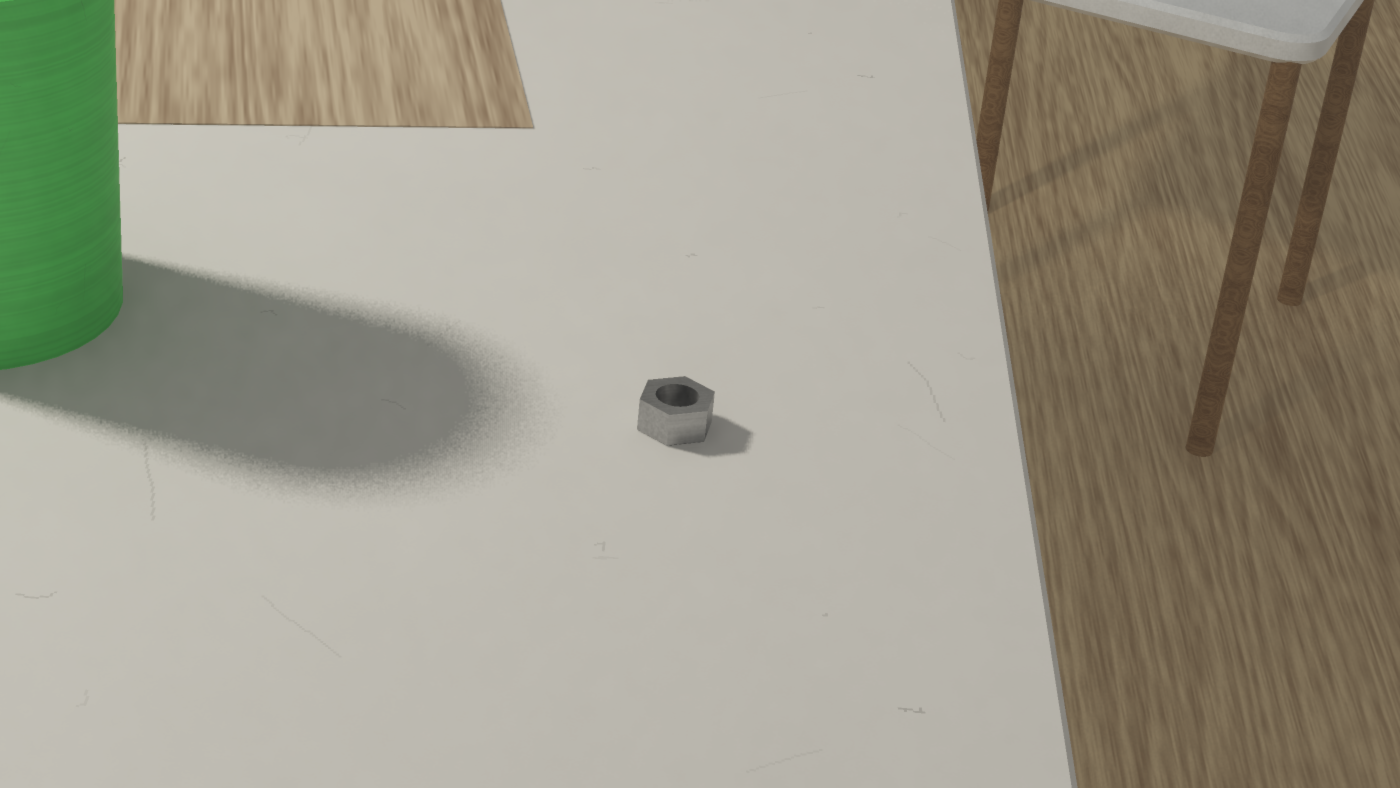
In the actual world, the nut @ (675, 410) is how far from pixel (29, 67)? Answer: 19.4 cm.
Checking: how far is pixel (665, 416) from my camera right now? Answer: 69.7 cm.
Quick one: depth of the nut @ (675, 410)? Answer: 69.8 cm.
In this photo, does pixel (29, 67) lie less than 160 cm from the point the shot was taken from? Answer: Yes.
